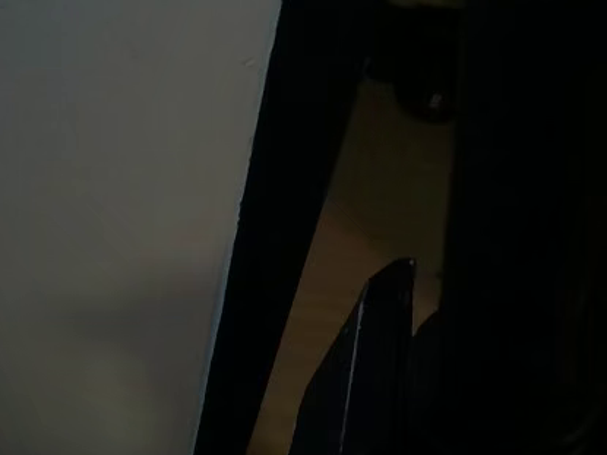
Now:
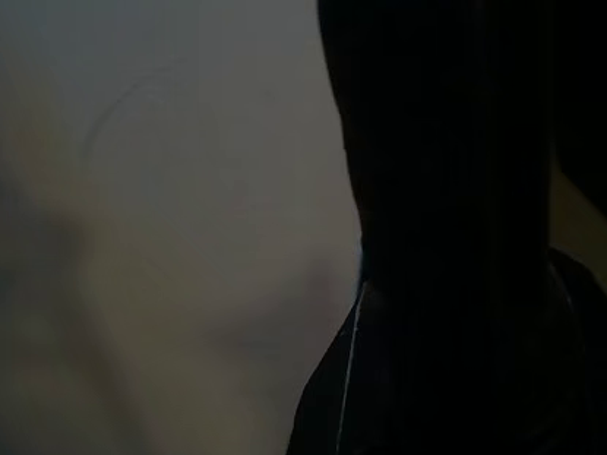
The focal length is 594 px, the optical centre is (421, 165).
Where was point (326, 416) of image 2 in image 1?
on the gripper
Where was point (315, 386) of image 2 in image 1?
on the gripper
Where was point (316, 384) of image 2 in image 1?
on the gripper
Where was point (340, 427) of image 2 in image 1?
on the gripper
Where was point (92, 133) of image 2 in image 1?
out of view
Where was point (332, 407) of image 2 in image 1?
on the gripper
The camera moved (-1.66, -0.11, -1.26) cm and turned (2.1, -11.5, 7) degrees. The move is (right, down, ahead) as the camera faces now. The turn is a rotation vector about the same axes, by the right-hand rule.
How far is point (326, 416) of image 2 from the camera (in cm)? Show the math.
In image 1: it moves with the camera, so can't triangulate
Estimated depth ≈ 6.9 cm
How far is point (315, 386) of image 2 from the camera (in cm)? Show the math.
In image 1: it moves with the camera, so can't triangulate
Estimated depth ≈ 7.3 cm
